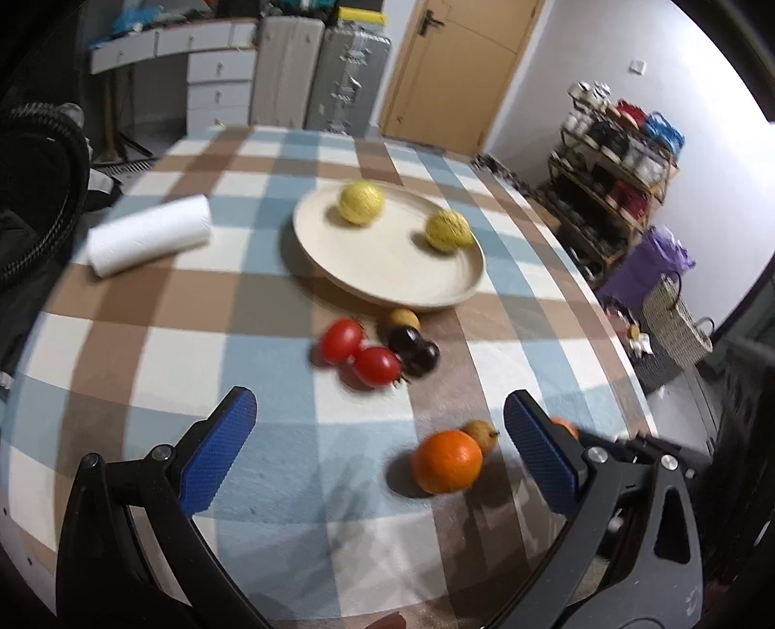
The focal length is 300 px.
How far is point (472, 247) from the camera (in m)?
0.32
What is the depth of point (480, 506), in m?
0.16
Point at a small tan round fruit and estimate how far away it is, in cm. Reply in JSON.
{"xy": [480, 431], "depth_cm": 17.4}
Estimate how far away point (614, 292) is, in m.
1.09
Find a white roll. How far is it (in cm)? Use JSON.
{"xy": [162, 230], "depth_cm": 20.4}
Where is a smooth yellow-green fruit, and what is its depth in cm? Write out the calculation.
Position in the image: (362, 200)
Endpoints: (340, 198), (383, 207)
Span in the image = sqrt((383 - 340)**2 + (207 - 198)**2) = 44 px
Physical span ~ 4.6 cm
Depth = focal length * physical span / span in the image = 300 * 4.6 / 44 = 31.4 cm
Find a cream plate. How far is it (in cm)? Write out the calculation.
Position in the image: (386, 261)
Endpoints: (295, 208), (479, 281)
Span in the image = sqrt((479 - 295)**2 + (281 - 208)**2) = 198 px
Physical span ~ 19.6 cm
Depth = focal length * physical span / span in the image = 300 * 19.6 / 198 = 29.7 cm
